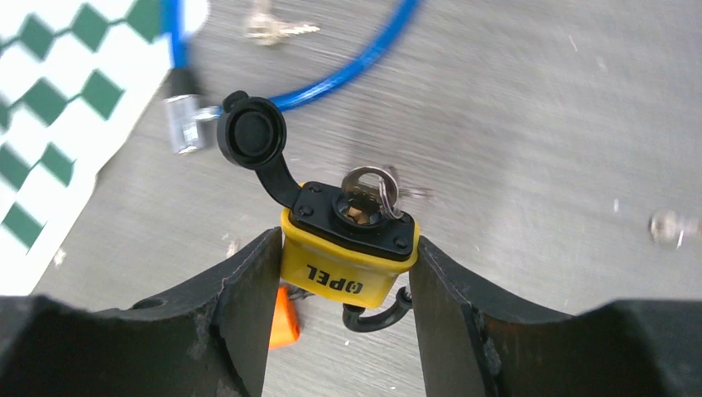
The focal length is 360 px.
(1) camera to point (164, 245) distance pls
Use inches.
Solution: 11.7 inches or so.
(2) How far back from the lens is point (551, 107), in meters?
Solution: About 0.234 meters from the camera.
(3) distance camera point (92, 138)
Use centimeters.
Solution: Roughly 29.6 centimeters from the viewpoint.
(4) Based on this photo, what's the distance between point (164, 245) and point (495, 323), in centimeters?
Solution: Just about 29.9 centimeters.
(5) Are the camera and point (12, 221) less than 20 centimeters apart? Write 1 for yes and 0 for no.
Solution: 0
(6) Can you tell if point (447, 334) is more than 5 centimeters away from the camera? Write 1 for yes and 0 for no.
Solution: 1
